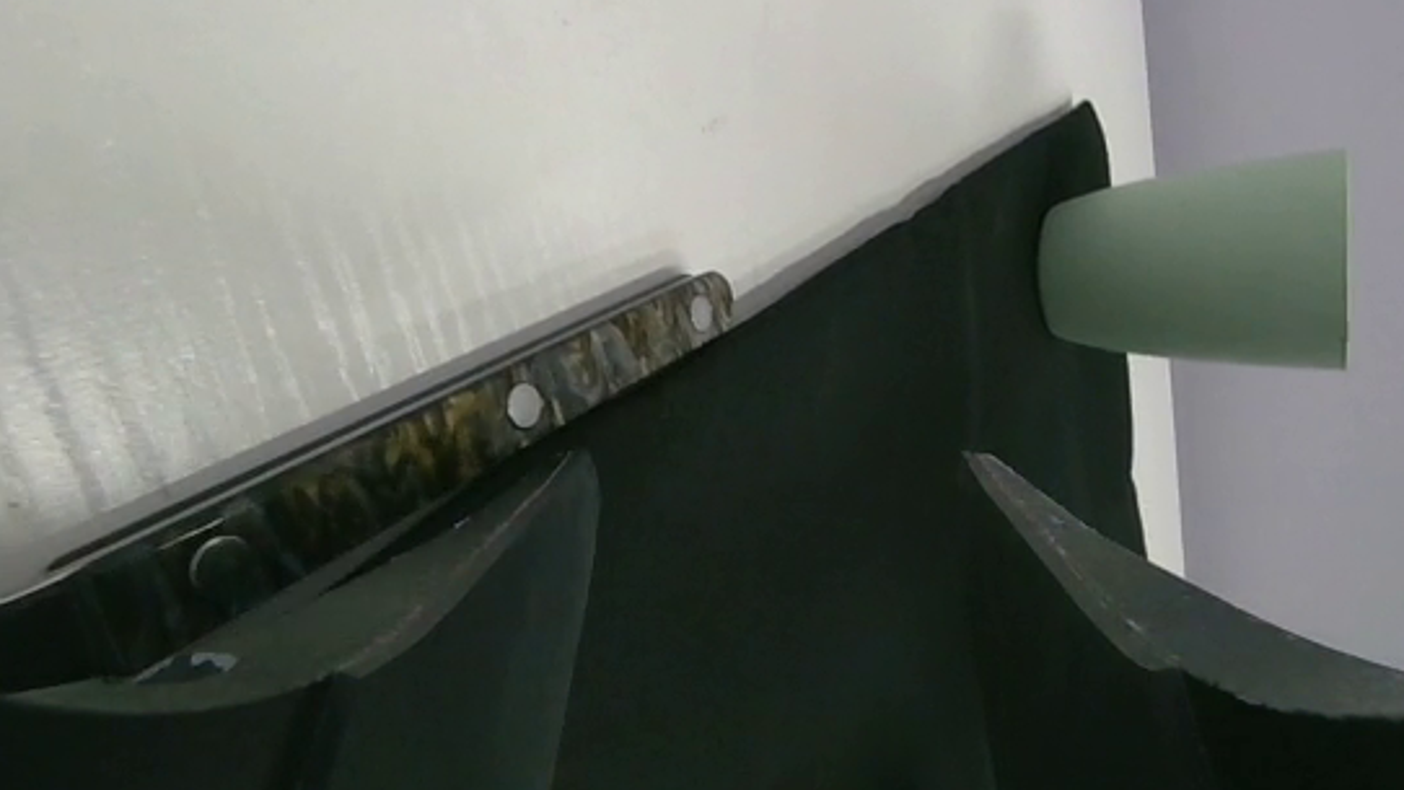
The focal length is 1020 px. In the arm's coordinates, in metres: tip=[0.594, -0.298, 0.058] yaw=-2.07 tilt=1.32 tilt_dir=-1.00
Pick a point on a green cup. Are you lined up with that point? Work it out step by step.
Green cup: at (1221, 262)
Going straight down, the gripper lands at: (617, 476)
Error right in the picture ≈ 0.242 m
Error up in the picture ≈ 0.076 m
Picture right, in the arm's axes = (cos(yaw), sin(yaw)) = (cos(-2.07), sin(-2.07)) = (-0.479, -0.878)
Picture up, in the arm's axes = (-sin(yaw), cos(yaw)) = (0.878, -0.479)
Move = error right · picture right + error up · picture up = 0.242 · (-0.479, -0.878) + 0.076 · (0.878, -0.479) = (-0.049, -0.249) m
Goal = tip + move = (0.594, -0.298) + (-0.049, -0.249) = (0.545, -0.547) m
Distance to move = √((-0.049)² + (-0.249)²) = 0.254 m
Lined up (within 0.02 m)? 0.254 ≥ 0.02, so no
